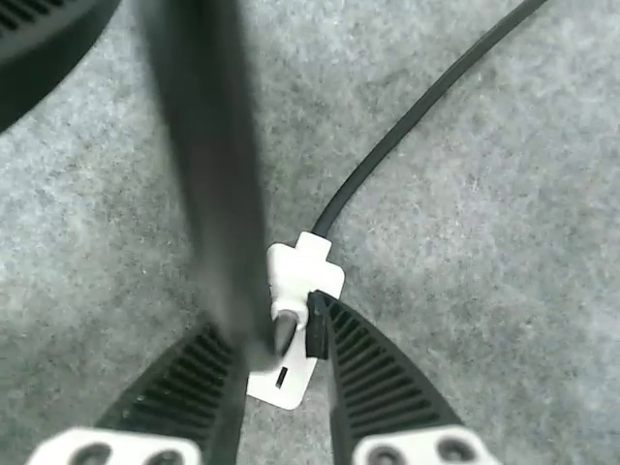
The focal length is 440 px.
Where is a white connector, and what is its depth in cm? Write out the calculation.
Pixel: (302, 274)
Opposite edges: (284, 408), (310, 233)
Size in the image = √((310 − 284)² + (408 − 233)²) = 177 px
Physical size ≈ 5.7 cm
Distance = focal length × physical size ÷ size in the image = 440 × 5.7 ÷ 177 = 14.2 cm
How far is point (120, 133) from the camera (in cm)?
15.7
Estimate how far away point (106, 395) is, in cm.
15.9
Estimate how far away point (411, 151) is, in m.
0.159
